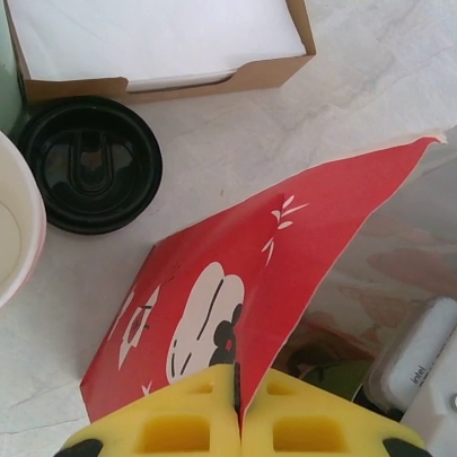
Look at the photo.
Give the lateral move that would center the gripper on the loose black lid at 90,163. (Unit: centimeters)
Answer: 10.0 cm left, roughly.
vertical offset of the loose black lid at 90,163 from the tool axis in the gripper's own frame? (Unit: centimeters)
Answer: Move the gripper 2.2 cm down.
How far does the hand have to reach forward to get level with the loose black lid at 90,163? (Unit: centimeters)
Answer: That'd be 21.9 cm.
